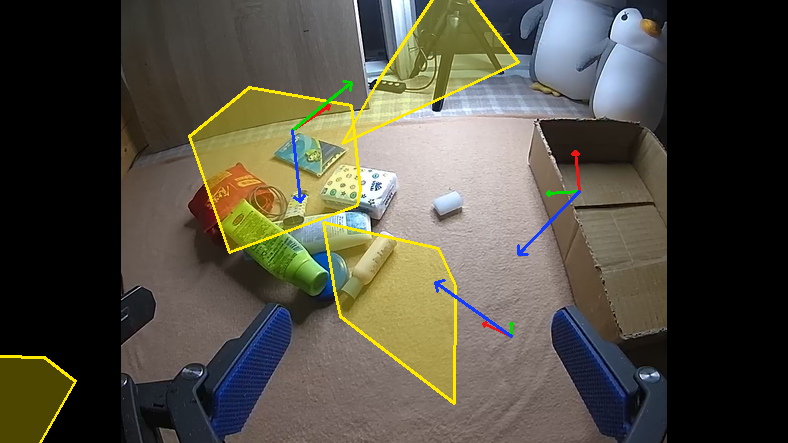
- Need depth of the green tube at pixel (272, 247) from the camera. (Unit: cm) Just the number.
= 29
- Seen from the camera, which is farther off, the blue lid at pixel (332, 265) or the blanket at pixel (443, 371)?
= blue lid
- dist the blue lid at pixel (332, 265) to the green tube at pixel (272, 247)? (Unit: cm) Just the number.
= 6
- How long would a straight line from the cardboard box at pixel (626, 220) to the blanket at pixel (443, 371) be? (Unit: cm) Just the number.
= 26
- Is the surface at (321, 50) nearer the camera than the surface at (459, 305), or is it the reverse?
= surface at (459, 305)
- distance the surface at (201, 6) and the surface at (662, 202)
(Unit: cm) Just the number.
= 76
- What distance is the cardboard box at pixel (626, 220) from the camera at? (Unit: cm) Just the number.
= 28
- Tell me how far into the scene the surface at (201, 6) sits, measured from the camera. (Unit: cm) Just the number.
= 37
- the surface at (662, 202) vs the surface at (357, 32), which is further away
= surface at (357, 32)
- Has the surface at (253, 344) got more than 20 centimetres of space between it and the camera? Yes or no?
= No
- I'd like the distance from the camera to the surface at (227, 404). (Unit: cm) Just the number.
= 6
